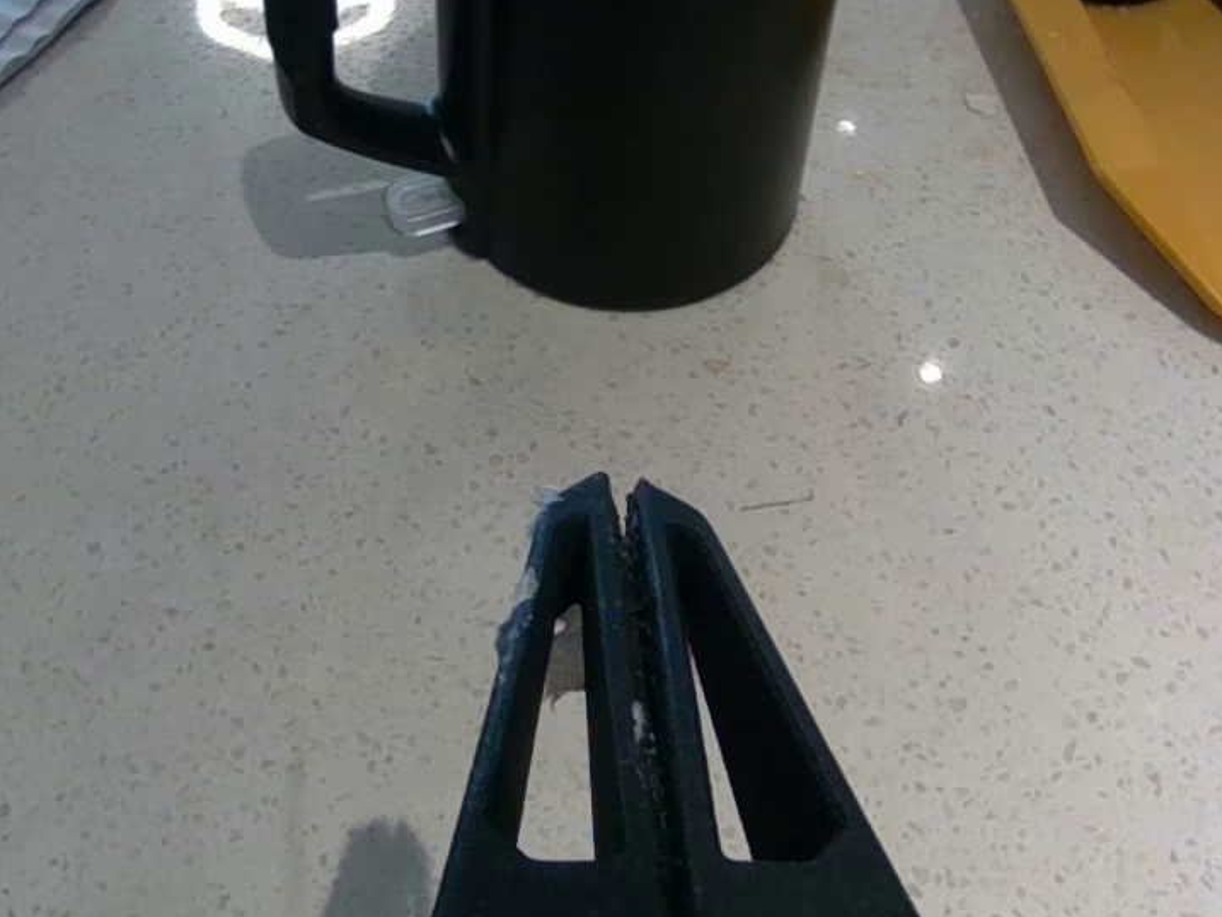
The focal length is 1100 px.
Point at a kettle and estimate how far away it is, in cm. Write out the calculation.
Pixel: (617, 115)
Opposite edges: (295, 126), (812, 126)
Apparent size = 812 - 295 = 517 px
Actual size ~ 17.1 cm
Distance = focal length * actual size / apparent size = 1100 * 17.1 / 517 = 36.4 cm
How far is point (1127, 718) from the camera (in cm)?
32.3
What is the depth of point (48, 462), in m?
0.369
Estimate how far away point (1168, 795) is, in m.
0.311
